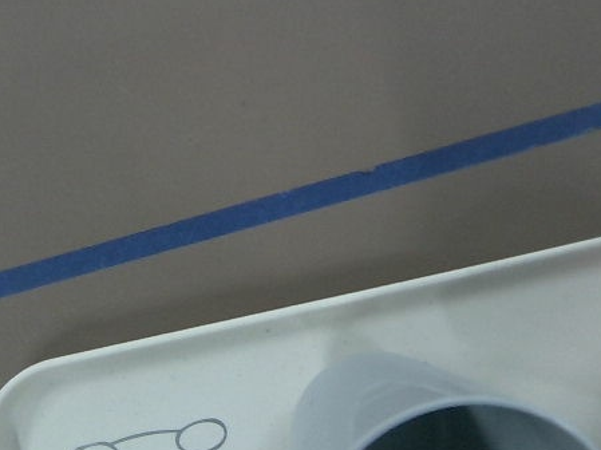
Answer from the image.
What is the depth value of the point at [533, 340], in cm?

23.8 centimeters.

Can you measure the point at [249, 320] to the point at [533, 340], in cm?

Straight line: 10.5 centimeters.

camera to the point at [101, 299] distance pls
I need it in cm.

Roughly 23.5 centimeters from the viewpoint.

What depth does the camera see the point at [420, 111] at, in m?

Estimated at 0.239 meters.

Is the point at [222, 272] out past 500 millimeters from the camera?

No

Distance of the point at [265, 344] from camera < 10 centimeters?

No

